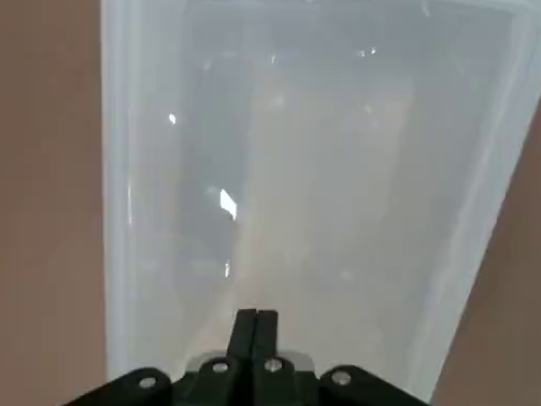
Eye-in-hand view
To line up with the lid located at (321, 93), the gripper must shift right.
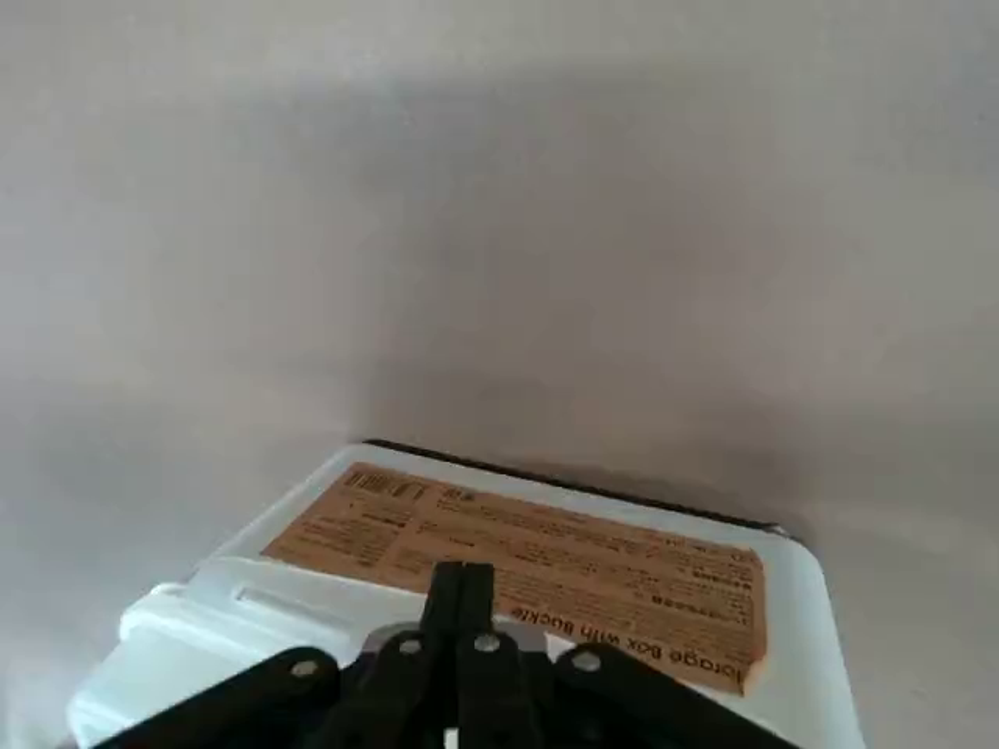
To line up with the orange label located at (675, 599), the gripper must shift right.
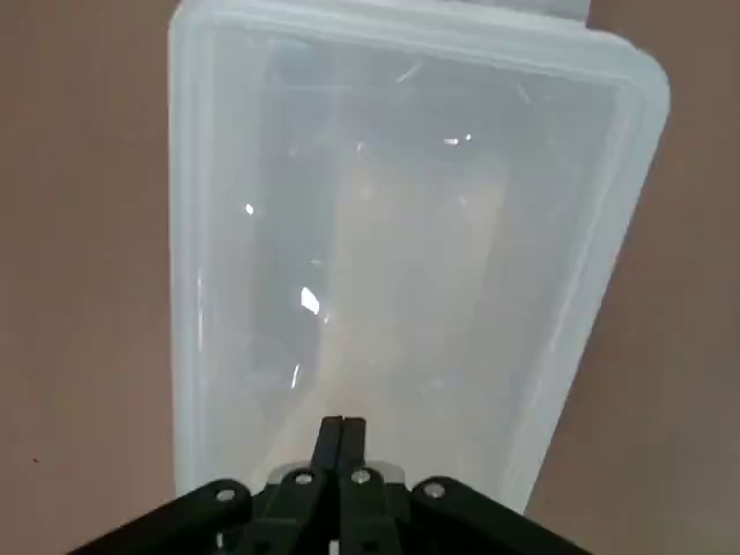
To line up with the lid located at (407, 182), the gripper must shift right.
